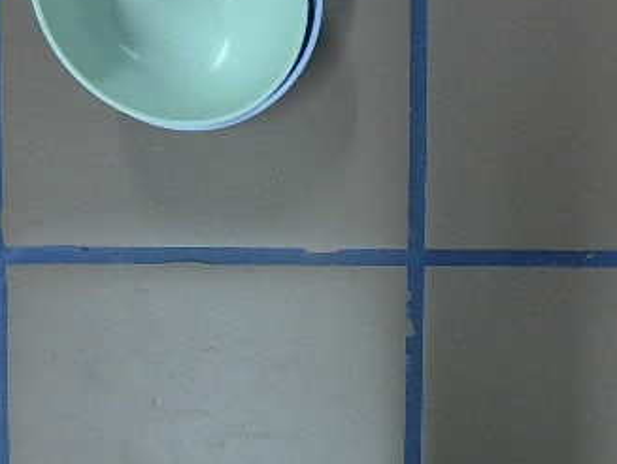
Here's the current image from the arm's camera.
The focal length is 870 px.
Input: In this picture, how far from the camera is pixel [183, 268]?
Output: about 52 cm
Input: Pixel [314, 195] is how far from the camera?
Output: about 51 cm
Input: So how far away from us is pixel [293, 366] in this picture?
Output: about 52 cm
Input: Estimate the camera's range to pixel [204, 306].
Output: about 52 cm
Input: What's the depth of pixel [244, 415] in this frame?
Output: about 52 cm
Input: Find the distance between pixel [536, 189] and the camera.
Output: about 50 cm
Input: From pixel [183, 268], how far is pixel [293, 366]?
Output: about 9 cm
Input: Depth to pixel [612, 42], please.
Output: about 50 cm
